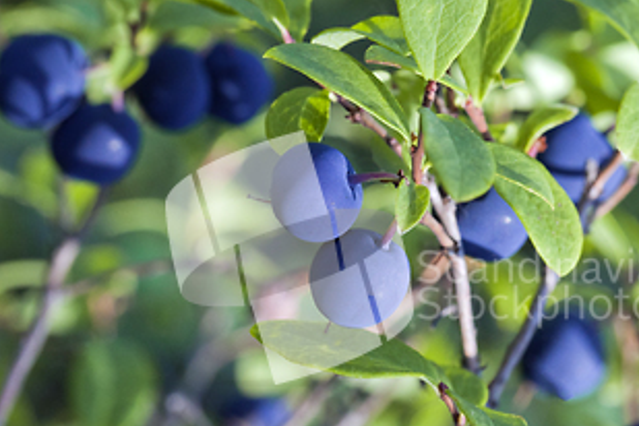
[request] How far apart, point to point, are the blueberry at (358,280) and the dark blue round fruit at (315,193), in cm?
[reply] Just about 0.9 cm.
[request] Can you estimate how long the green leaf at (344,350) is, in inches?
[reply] 0.7 in.
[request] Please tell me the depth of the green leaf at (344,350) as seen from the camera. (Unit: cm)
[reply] Its depth is about 9.8 cm.
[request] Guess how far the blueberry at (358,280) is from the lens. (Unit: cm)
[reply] It's about 10.1 cm away.
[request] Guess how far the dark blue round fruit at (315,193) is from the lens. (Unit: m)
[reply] It's roughly 0.099 m from the lens.
